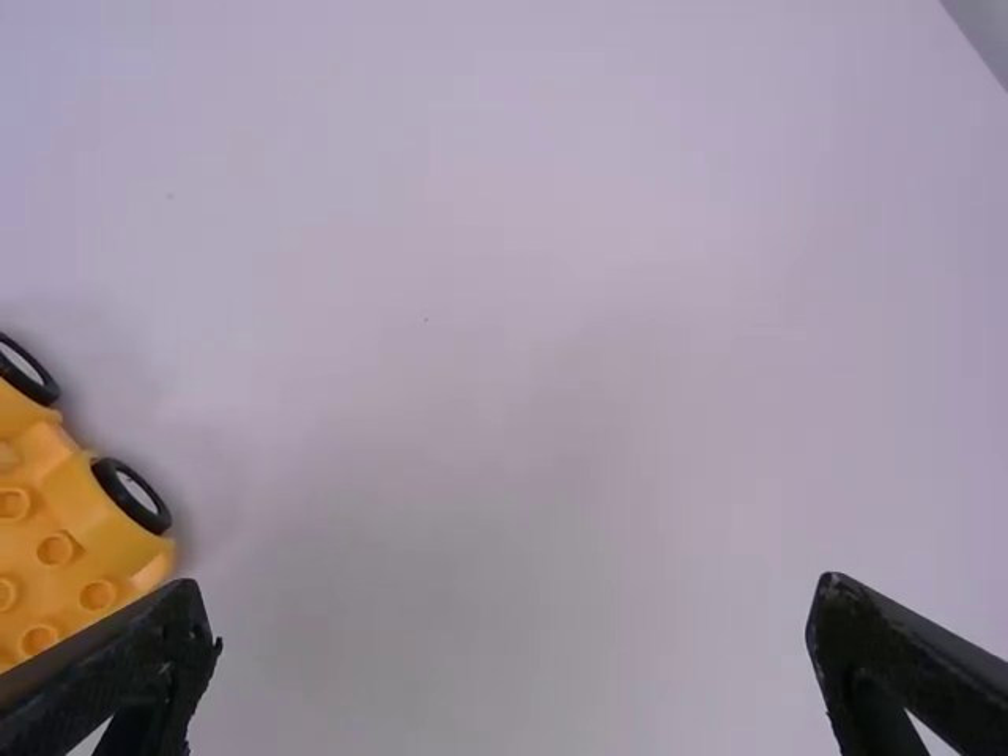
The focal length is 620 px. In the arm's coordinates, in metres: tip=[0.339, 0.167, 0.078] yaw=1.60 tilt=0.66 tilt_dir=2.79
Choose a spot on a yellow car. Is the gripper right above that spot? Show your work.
Yellow car: pixel (85, 547)
Going straight down, the gripper lands at: (417, 542)
Offset right in the picture: about -0.089 m
Offset up in the picture: about 0.004 m
Picture right, in the arm's axes = (cos(yaw), sin(yaw)) = (cos(1.60), sin(1.60)) = (-0.029, 1.000)
Picture up, in the arm's axes = (-sin(yaw), cos(yaw)) = (-1.000, -0.029)
Move = offset right * picture right + offset up * picture up = -0.089 * (-0.029, 1.000) + 0.004 * (-1.000, -0.029) = (-0.001, -0.089) m
Target = tip + move = (0.339, 0.167) + (-0.001, -0.089) = (0.338, 0.078) m
Distance to move = sqrt((-0.001)^2 + (-0.089)^2) = 0.089 m
Lined up (within 0.02 m)? 0.089 >= 0.02, so no
